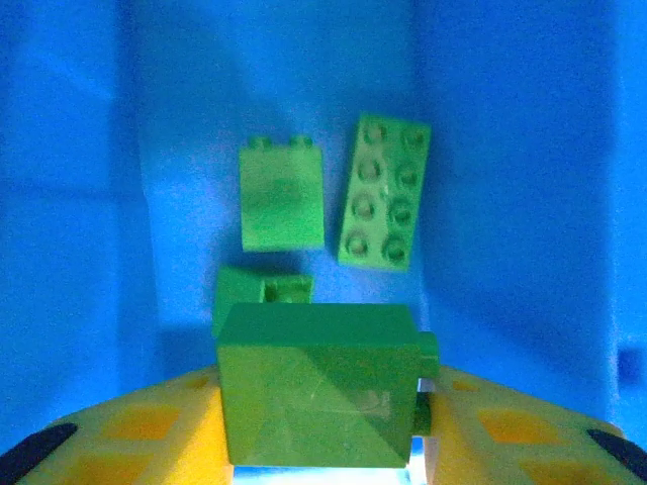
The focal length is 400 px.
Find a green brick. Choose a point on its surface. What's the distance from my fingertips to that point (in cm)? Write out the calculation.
Where the fingertips would meet: pixel (328, 386), depth ~ 9.3 cm
Green brick: pixel (281, 189), depth ~ 15.0 cm
Ahead = object depth - fingertip depth = 15.0 - 9.3 = 5.7 cm
Right of the fingertips ~ -1.7 cm
Down from the fingertips ~ -5.4 cm
Straight-line distance = sqrt(ahead**2 + right**2 + down**2) = sqrt(5.7**2 + (-1.7)**2 + (-5.4)**2) = 8.0 cm
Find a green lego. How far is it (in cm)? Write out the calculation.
Location: (391, 147)
Opposite edges: (371, 267), (396, 120)
Size in pixels = sqrt((396 - 371)**2 + (267 - 120)**2) = 149 px
Physical size ~ 6.3 cm
Depth = focal length * physical size / size in pixels = 400 * 6.3 / 149 = 16.9 cm
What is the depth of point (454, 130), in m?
0.155
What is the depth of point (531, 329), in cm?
11.2
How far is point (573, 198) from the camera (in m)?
0.093
